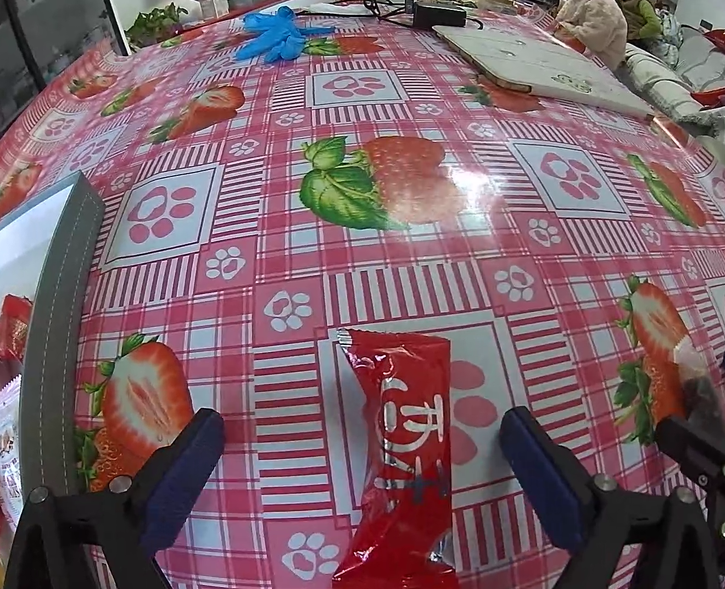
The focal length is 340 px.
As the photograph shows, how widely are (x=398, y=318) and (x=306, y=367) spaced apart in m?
0.04

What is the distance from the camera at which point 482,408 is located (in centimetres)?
11.1

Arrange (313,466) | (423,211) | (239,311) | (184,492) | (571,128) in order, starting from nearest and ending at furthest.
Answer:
1. (184,492)
2. (313,466)
3. (239,311)
4. (423,211)
5. (571,128)

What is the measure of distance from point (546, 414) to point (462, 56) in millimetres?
338

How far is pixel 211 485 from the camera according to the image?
0.317 ft

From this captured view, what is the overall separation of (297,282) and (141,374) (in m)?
0.08

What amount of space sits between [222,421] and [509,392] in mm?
104

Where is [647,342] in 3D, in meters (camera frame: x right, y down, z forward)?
(0.140, 0.020, 0.121)

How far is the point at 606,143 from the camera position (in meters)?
0.21

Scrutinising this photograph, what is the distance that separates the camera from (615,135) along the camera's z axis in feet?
0.71

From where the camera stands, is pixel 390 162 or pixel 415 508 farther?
pixel 390 162

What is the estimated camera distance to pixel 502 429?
0.10 meters

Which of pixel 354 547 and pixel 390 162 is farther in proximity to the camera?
pixel 390 162

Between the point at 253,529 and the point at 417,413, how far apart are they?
7.0cm

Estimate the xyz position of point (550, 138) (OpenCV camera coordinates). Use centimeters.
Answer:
(13.5, -11.6, 19.9)

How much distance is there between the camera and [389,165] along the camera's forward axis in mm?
175

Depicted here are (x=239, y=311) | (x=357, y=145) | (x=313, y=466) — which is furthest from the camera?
(x=357, y=145)

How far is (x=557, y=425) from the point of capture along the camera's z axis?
4.17 inches

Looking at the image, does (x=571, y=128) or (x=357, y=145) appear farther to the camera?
(x=571, y=128)

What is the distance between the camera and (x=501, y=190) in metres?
0.17

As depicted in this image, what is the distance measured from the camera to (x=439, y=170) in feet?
0.57

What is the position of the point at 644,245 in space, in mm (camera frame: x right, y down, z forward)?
(171, -33, 151)

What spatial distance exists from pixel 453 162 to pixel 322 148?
76 millimetres
